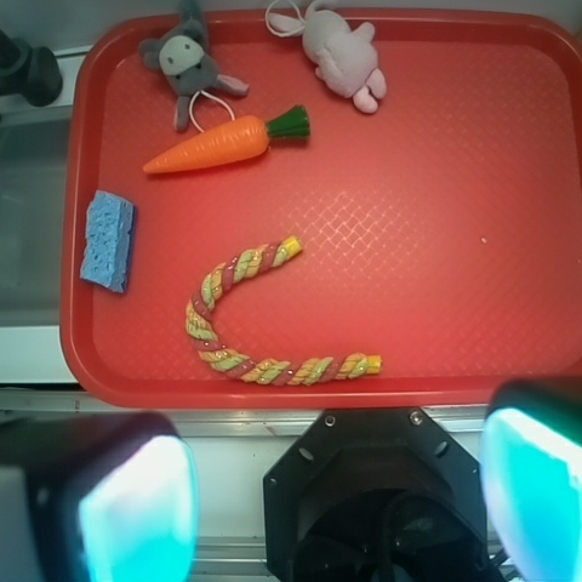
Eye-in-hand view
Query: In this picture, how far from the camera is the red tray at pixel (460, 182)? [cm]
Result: Depth: 30 cm.
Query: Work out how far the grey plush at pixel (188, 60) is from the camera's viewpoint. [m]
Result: Looks like 0.28 m.
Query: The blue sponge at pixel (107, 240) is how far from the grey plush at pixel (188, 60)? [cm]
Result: 15 cm or so.
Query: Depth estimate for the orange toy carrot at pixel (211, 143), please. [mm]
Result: Roughly 286 mm.
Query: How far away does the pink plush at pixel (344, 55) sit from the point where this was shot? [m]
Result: The camera is 0.29 m from the pink plush at pixel (344, 55).
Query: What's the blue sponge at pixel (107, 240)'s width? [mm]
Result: Maybe 33 mm.
